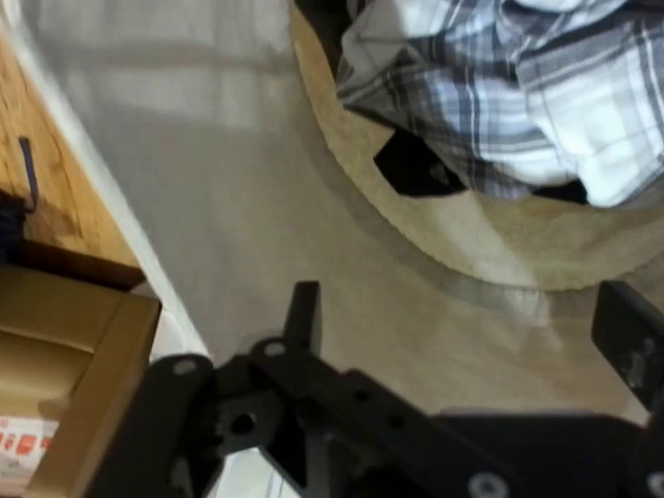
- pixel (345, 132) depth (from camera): 43.1 centimetres
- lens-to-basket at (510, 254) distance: 43.9 centimetres
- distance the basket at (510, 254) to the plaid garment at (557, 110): 19.5 centimetres
